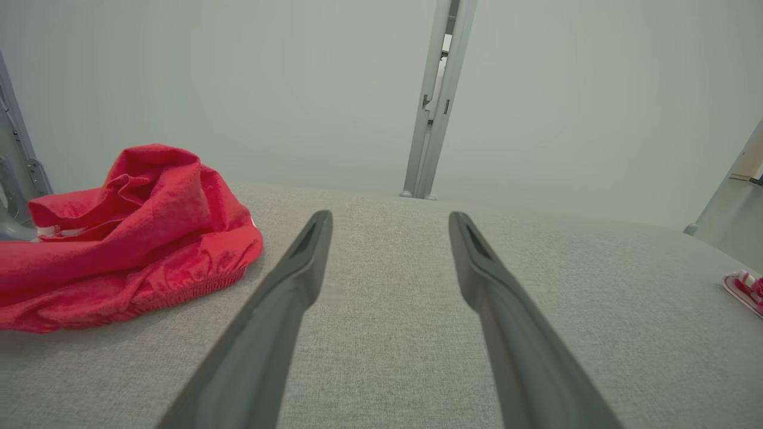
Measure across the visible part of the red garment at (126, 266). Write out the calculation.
Physical size ≈ 10.4 cm
Edges: (101, 186), (141, 315)
Apparent size = √((141 − 101)² + (315 − 186)²) = 135 px
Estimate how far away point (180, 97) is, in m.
0.695
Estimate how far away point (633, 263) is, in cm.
40.1
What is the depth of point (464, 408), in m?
0.205
